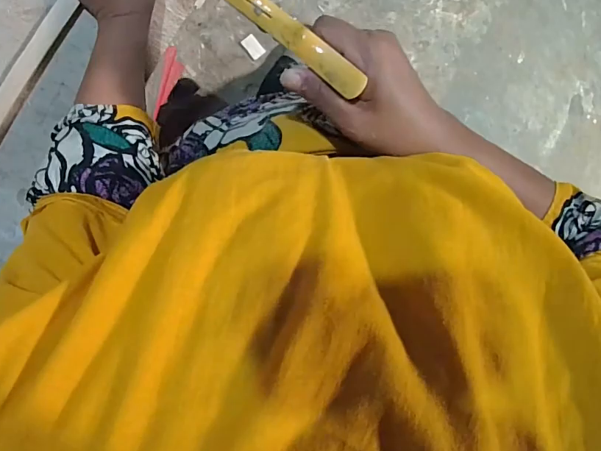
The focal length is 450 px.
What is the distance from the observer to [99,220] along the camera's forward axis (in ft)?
0.972

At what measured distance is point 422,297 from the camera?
0.211 m

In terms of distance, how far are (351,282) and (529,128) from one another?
163.2cm

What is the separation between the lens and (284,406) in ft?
0.577

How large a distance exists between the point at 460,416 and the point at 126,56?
1.286ft

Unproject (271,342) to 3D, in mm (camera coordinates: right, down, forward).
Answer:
(-11, 52, 196)

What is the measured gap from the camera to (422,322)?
0.202 m

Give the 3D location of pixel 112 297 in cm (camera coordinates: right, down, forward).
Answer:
(-9.0, 3.7, 20.8)

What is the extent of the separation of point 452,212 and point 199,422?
0.167 metres

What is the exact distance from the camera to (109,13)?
0.384 meters

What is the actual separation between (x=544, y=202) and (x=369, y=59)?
192mm

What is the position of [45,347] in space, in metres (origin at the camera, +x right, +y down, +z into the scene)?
(-0.115, 0.062, 0.183)

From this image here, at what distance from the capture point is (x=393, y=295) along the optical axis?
219 millimetres

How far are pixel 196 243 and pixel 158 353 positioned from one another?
0.063 metres

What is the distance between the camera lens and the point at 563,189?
343 mm

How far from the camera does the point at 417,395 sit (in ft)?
0.574

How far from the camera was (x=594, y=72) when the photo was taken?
62.44 inches
